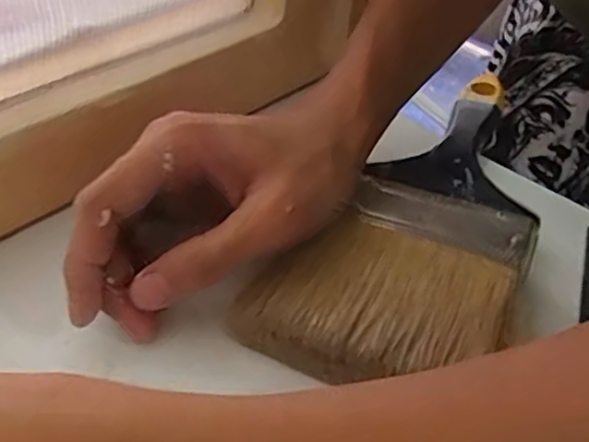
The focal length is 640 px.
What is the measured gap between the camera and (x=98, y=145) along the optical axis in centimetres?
30.1

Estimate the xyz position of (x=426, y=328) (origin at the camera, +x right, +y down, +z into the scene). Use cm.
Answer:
(4.9, 4.0, 23.5)

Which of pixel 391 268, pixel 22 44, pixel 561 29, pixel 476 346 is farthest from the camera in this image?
pixel 561 29

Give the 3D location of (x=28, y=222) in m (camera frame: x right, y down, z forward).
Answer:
(-0.122, 0.001, 0.291)

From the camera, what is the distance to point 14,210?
28.2 centimetres

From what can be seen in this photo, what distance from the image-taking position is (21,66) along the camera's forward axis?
29.5cm

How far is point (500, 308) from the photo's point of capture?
0.248 metres

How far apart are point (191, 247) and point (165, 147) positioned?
3.9cm

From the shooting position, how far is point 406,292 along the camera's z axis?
25.0 cm

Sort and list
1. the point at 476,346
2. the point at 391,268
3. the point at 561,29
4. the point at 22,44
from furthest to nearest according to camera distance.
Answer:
the point at 561,29
the point at 22,44
the point at 391,268
the point at 476,346

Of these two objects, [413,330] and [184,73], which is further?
[184,73]

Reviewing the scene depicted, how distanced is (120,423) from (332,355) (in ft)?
0.367

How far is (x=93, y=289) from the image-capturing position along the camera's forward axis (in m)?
0.234

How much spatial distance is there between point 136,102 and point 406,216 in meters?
0.139

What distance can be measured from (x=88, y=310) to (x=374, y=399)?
12.3cm

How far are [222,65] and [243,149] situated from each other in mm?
103

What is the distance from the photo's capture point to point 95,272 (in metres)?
0.233

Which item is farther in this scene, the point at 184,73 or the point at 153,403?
the point at 184,73

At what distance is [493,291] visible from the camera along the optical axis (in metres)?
0.254

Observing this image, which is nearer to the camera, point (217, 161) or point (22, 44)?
point (217, 161)

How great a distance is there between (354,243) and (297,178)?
42mm

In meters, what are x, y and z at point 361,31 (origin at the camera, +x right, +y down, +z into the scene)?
(0.033, -0.094, 0.316)

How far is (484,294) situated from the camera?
0.253 m
